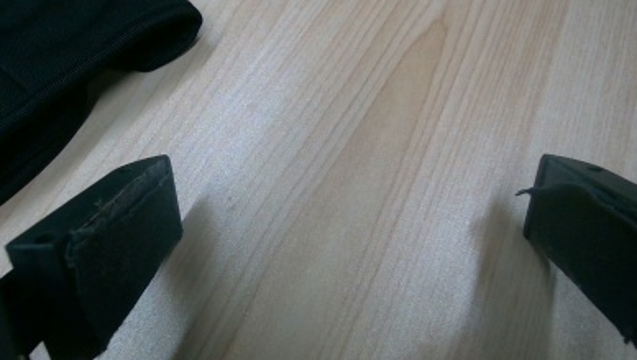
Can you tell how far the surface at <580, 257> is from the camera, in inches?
2.7 inches
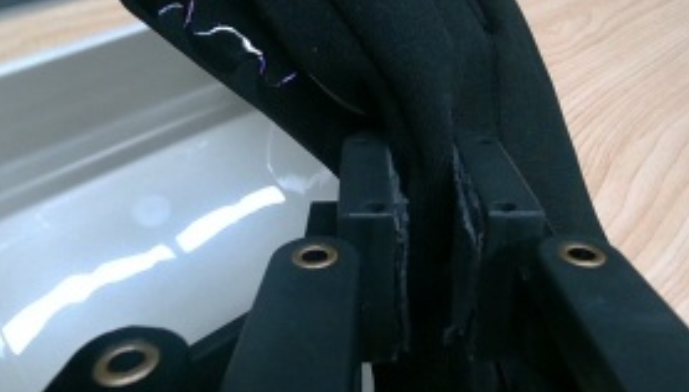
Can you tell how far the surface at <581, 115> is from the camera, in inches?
13.2 inches
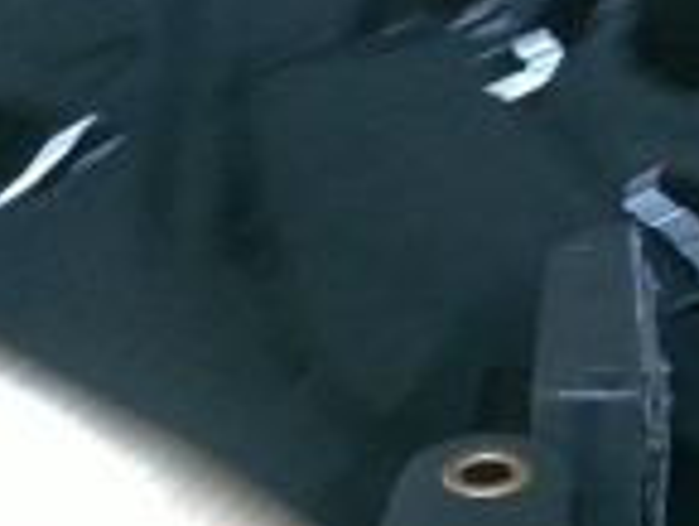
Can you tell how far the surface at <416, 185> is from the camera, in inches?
4.6 inches
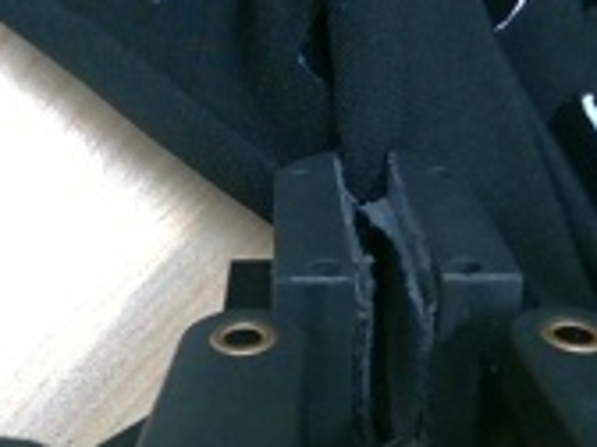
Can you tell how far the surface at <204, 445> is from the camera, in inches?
2.5 inches
